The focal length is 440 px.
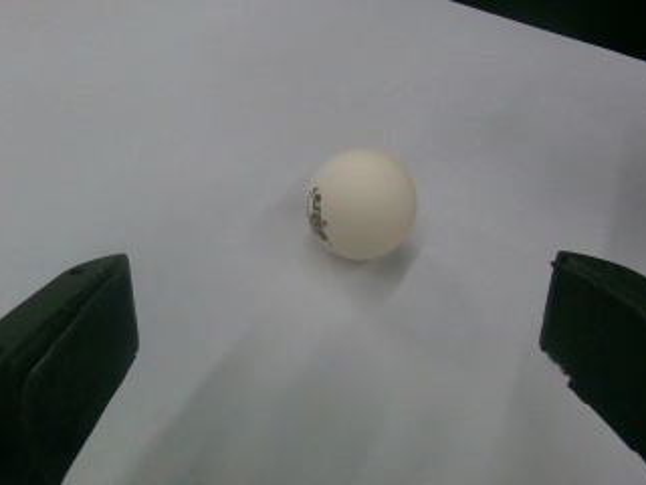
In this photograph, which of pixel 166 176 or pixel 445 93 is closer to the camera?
pixel 166 176

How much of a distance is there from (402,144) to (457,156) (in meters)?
0.03

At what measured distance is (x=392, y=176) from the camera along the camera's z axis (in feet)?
0.49

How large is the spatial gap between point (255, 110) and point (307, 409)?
0.16 m

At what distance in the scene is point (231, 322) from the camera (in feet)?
0.47

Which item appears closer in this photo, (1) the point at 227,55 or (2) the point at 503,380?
(2) the point at 503,380

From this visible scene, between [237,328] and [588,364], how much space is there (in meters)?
0.10

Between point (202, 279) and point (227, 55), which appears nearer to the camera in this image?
point (202, 279)

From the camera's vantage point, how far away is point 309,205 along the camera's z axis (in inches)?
5.99

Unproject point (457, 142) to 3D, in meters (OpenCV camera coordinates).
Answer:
(0.072, -0.054, 0.240)

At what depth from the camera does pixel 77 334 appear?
2.45 inches

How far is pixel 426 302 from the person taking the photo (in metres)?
0.16

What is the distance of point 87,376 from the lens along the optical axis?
0.213 ft

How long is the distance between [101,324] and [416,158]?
0.18 metres

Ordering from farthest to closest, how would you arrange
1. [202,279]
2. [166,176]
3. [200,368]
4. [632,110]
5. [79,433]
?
[632,110], [166,176], [202,279], [200,368], [79,433]

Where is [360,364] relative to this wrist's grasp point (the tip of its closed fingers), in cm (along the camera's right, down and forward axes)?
(1.0, 3.1, 2.7)

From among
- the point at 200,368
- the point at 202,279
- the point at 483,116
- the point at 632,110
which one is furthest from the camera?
the point at 632,110

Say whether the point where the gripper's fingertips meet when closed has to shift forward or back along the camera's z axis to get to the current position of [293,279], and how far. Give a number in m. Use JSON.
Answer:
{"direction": "forward", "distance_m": 0.046}

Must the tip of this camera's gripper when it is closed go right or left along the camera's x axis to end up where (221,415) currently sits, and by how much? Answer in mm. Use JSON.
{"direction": "left", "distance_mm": 31}

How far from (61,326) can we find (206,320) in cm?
8.4

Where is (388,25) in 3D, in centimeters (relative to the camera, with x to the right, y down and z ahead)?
(5.0, -16.8, 34.2)

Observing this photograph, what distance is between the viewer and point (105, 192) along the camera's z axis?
175 millimetres

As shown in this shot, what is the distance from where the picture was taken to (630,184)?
237mm

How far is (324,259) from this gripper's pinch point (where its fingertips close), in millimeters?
55

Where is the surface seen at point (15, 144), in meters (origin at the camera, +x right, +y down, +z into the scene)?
(-0.138, -0.044, 0.187)

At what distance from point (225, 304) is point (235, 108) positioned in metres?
0.13

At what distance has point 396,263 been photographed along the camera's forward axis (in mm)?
173
